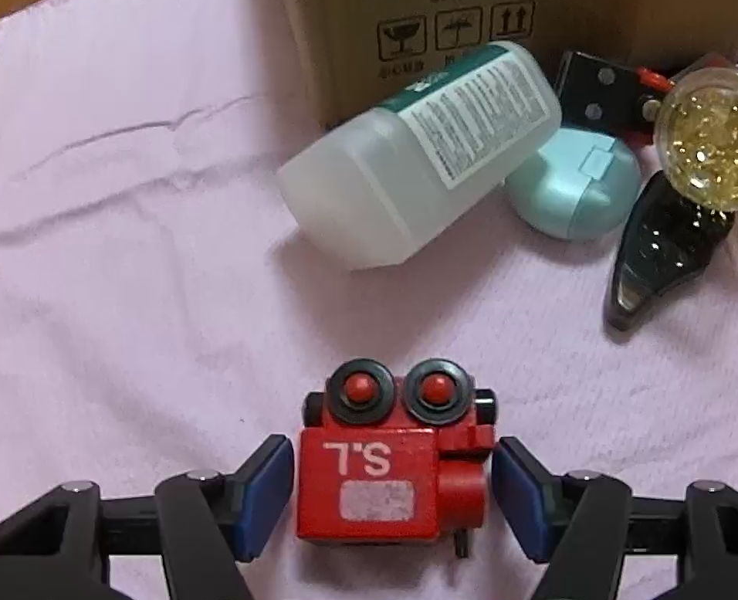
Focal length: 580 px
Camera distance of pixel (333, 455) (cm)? 13.7
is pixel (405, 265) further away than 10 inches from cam nope
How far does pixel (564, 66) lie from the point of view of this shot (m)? 0.209
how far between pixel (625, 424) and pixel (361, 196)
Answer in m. 0.109
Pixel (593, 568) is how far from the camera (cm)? 6.8
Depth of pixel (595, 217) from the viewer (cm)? 19.3
